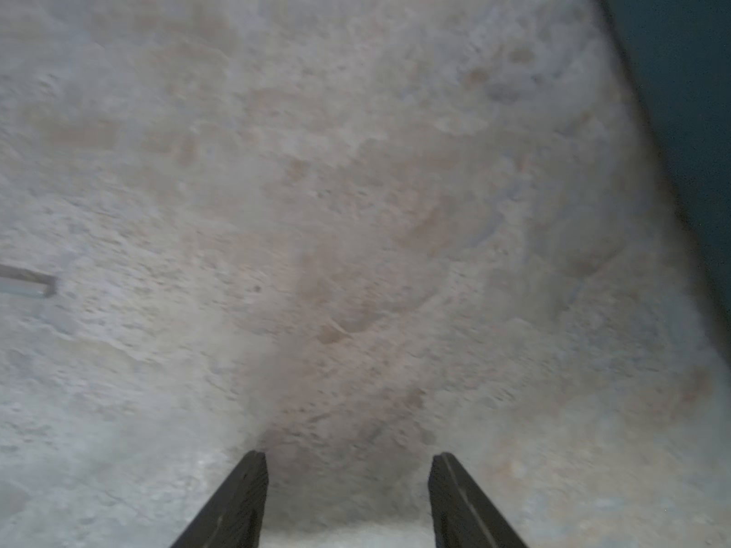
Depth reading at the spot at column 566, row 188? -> ~0.111 m
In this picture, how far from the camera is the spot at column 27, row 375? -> ~0.087 m
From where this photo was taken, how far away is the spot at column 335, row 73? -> ~0.102 m
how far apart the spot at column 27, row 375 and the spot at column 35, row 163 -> ~0.060 m
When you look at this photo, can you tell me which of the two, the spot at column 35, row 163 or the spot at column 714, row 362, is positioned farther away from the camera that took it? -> the spot at column 714, row 362
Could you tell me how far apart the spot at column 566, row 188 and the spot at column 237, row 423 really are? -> ~0.132 m
